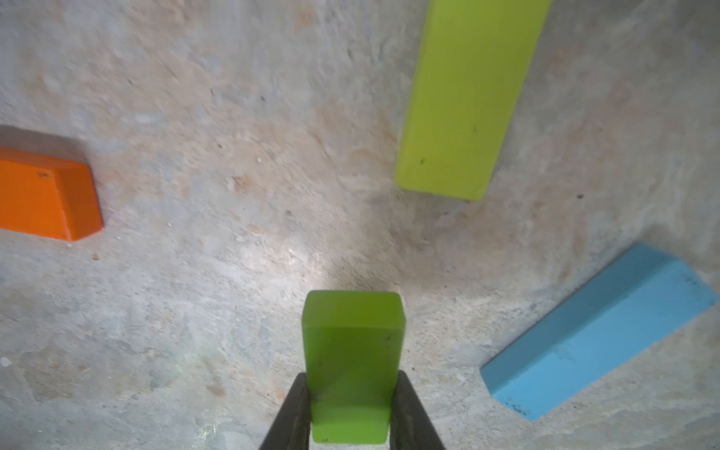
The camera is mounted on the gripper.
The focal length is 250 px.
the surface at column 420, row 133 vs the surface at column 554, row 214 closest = the surface at column 420, row 133
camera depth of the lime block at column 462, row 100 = 78 mm
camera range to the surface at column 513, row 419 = 148 mm
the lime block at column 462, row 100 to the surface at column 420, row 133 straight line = 15 mm
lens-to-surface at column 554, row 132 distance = 91 mm
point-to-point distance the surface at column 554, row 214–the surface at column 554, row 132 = 30 mm
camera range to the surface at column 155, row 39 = 90 mm
